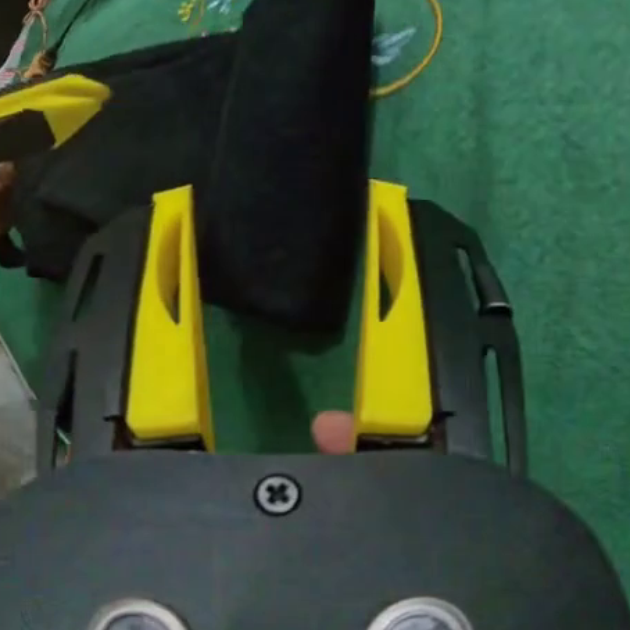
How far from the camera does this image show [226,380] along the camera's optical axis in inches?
9.41

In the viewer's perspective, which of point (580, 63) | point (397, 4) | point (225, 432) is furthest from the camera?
point (225, 432)

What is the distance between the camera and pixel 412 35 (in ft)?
0.55

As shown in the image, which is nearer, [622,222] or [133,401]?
[133,401]

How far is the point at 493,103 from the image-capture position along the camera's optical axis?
0.15 m

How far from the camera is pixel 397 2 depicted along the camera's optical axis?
0.17 metres

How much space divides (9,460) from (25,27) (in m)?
1.07

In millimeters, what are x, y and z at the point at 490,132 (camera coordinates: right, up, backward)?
(82, 78, -153)

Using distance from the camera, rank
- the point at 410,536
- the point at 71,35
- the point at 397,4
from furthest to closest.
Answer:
the point at 71,35, the point at 397,4, the point at 410,536

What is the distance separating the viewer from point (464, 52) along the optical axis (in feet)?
0.51

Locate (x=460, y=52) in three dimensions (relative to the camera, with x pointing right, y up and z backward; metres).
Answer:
(0.076, 0.125, -0.156)

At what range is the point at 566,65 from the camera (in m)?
0.13

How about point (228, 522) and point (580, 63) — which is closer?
point (228, 522)

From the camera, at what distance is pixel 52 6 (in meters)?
0.53

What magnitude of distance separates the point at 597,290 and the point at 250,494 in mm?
148

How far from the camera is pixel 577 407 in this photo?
0.461ft

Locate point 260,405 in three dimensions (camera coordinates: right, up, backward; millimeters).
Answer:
(-31, -53, -226)

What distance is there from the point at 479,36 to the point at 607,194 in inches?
3.93

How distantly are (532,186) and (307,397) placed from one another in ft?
0.49

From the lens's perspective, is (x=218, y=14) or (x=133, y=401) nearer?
(x=133, y=401)

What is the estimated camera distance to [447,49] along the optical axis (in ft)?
0.52

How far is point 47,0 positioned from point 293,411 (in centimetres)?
100.9

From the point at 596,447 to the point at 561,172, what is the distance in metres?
0.11
